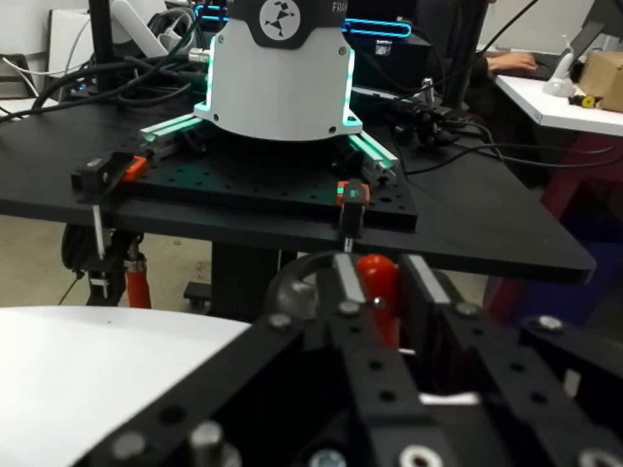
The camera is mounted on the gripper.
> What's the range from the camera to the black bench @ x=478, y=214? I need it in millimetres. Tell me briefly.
Relative to the camera, the black bench @ x=478, y=214 sits at a depth of 446 millimetres.
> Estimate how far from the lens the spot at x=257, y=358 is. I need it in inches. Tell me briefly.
The spot at x=257, y=358 lies at roughly 4.1 inches from the camera.
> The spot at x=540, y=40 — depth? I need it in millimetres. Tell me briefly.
In this image, the depth of the spot at x=540, y=40 is roughly 2234 millimetres.
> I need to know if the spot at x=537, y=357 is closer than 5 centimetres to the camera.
Nope.
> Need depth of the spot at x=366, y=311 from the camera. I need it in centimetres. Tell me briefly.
The z-distance from the camera to the spot at x=366, y=311 is 12.7 centimetres.
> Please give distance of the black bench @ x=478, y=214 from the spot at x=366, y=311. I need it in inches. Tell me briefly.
The distance from the black bench @ x=478, y=214 to the spot at x=366, y=311 is 13.8 inches.
